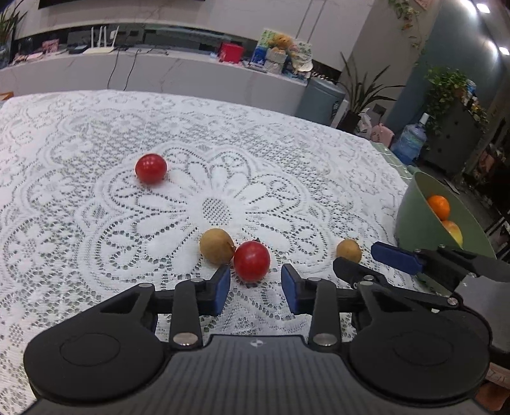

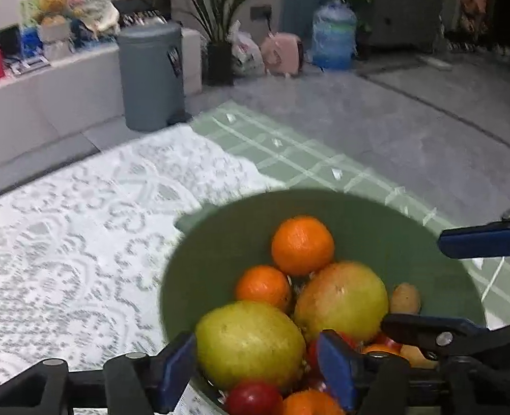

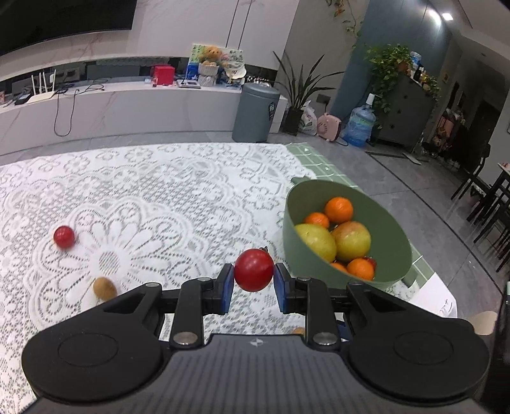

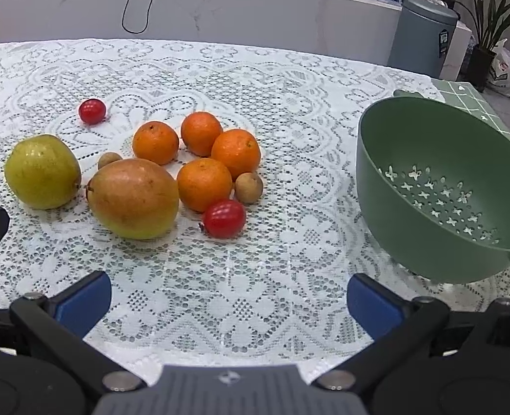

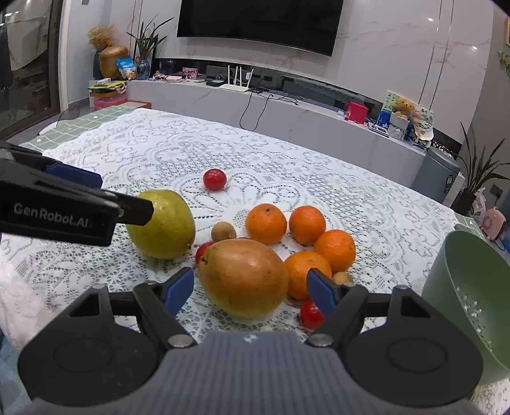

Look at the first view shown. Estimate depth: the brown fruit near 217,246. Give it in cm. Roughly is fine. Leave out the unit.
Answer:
17
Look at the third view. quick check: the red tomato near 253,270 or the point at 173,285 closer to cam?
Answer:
red tomato near 253,270
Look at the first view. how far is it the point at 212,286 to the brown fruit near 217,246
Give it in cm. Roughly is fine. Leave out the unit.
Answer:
7
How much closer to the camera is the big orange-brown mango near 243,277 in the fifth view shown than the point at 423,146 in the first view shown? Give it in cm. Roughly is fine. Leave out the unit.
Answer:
188
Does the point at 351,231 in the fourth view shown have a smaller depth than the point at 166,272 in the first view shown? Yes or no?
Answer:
No
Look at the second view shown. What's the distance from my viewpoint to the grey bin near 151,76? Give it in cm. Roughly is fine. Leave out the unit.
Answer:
132
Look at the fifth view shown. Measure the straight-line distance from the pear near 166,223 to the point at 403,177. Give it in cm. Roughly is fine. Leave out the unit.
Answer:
164
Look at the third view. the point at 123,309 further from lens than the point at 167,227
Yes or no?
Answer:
No
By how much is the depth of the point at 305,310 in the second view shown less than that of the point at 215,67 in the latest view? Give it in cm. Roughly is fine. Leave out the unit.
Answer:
143
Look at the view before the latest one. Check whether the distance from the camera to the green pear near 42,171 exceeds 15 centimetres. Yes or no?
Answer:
Yes
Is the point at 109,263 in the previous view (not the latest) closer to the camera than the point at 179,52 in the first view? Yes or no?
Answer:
Yes
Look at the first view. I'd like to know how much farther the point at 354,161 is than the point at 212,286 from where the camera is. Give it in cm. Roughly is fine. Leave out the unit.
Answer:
32
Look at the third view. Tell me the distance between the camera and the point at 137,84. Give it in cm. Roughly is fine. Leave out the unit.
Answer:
127
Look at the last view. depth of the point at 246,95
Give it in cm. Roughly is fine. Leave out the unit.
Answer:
147
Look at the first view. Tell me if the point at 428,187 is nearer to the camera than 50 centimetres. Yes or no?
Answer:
Yes
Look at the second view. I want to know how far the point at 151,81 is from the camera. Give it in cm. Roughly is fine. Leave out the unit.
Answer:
134
